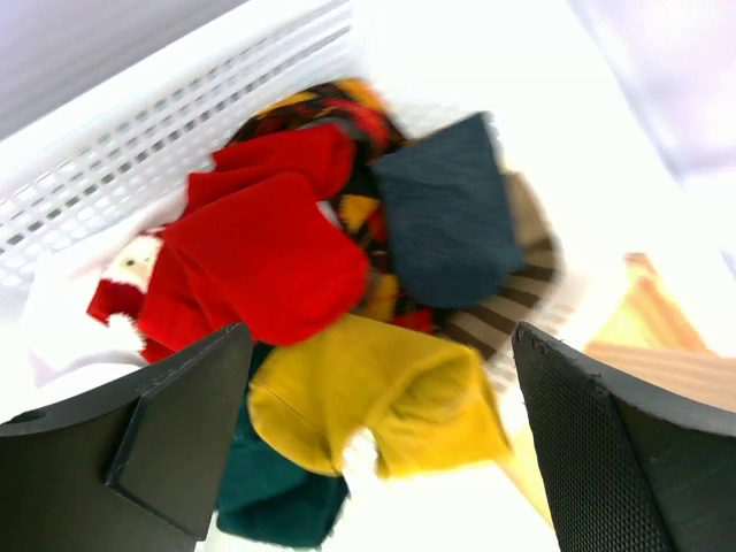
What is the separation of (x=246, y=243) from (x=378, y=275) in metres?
0.101

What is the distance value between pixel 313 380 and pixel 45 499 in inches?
7.64

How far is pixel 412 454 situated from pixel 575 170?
323 mm

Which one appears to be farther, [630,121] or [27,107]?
[630,121]

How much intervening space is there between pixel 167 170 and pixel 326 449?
0.187 meters

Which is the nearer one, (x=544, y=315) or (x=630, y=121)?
(x=544, y=315)

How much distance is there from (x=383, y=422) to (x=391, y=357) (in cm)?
3.5

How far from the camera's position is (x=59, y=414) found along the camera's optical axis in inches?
2.97

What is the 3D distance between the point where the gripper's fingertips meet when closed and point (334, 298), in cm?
10.7

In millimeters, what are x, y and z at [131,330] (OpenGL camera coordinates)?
(-139, -31, -256)

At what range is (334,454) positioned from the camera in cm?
24.1

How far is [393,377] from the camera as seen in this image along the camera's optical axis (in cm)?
23.0

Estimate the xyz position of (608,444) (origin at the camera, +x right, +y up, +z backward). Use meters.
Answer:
(0.045, -0.032, -0.086)

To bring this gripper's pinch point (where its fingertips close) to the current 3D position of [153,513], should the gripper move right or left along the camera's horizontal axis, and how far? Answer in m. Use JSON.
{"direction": "left", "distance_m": 0.045}

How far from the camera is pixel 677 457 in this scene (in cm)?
6.6

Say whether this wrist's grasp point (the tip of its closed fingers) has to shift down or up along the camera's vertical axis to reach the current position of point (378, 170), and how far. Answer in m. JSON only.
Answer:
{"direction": "up", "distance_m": 0.087}

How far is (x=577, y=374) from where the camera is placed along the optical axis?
0.327 ft

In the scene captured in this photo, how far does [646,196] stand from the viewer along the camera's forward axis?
0.459 meters

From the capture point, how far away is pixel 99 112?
20.0 centimetres

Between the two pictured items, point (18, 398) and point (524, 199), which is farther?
point (524, 199)

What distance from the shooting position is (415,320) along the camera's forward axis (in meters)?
0.327

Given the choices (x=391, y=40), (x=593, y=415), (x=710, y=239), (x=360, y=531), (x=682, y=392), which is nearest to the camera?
(x=593, y=415)

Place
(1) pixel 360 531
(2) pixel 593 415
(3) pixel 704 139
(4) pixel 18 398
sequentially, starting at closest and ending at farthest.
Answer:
(2) pixel 593 415 < (4) pixel 18 398 < (1) pixel 360 531 < (3) pixel 704 139

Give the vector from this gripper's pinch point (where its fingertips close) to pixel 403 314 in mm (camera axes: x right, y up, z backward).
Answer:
(20, -8, -173)

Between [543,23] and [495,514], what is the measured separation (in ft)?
1.472

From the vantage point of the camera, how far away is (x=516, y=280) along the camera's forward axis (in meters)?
0.332

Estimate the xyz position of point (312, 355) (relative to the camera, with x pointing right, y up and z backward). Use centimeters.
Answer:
(-3.6, -4.6, -25.9)
